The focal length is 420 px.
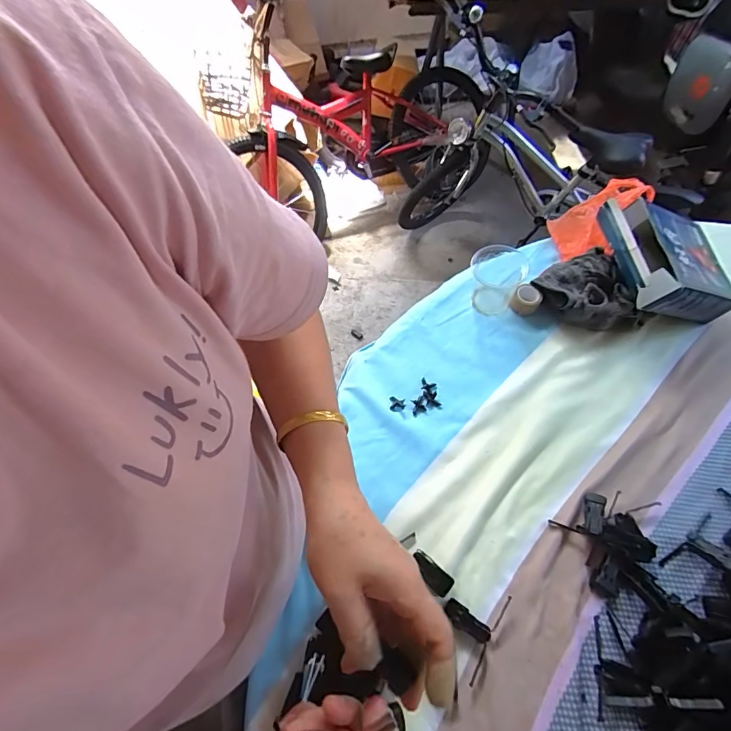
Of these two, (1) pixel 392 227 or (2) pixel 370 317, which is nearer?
(2) pixel 370 317

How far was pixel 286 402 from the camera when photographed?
1.011 feet

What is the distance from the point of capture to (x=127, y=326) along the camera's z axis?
0.159 m

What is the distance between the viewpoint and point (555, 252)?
0.649 metres

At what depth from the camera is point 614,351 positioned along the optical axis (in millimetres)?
553

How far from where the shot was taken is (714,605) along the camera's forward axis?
41.1cm

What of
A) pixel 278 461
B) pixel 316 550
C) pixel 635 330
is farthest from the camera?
pixel 635 330

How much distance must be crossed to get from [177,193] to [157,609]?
0.590 ft

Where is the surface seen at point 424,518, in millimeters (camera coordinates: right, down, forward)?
(65, 168, 459)

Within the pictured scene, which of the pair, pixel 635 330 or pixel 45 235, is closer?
pixel 45 235

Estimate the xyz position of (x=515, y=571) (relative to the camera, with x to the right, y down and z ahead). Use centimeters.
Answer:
(15.5, 21.3, 43.4)

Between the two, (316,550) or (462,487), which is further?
(462,487)

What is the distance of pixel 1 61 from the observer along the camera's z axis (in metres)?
0.124

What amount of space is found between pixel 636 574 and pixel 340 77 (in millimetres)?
2698

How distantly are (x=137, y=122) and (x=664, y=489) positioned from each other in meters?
0.566

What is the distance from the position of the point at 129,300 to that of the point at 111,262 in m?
0.015

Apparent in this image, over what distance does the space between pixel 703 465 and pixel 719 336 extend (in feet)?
0.642

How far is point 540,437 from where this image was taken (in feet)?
1.637

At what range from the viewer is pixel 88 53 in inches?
5.79

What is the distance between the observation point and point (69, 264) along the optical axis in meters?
0.143

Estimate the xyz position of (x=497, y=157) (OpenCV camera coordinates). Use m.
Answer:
(0.668, -1.051, 2.114)

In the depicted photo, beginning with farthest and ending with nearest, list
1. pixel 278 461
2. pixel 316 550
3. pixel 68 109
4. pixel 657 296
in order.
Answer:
pixel 657 296
pixel 278 461
pixel 316 550
pixel 68 109

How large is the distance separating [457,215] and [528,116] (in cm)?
88.3
